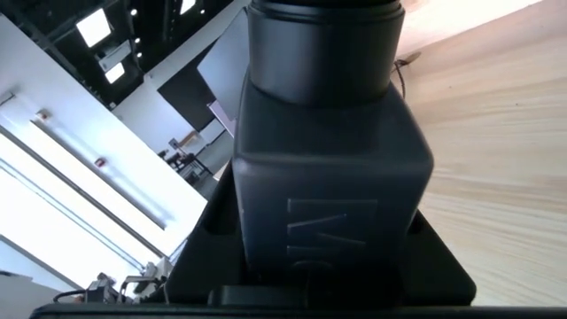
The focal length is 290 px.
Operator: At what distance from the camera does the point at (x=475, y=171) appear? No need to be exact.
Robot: Approx. 31 cm
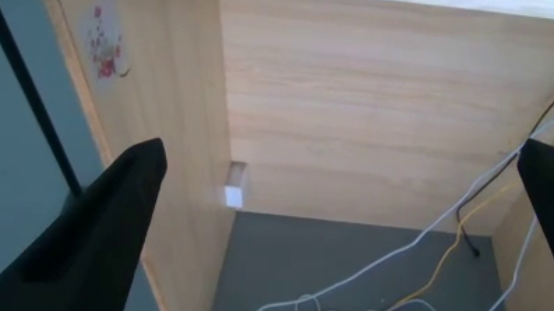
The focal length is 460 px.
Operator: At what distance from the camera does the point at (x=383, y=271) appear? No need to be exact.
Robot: Approx. 126 cm
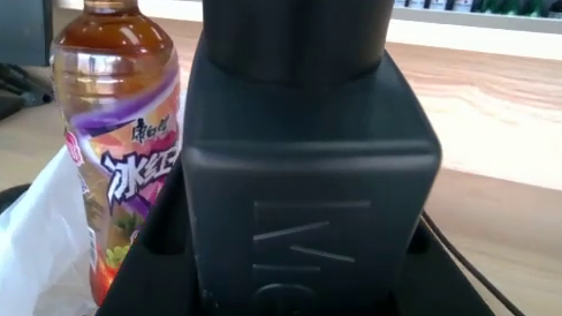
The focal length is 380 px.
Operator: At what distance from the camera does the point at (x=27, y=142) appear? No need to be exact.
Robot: Approx. 50 cm
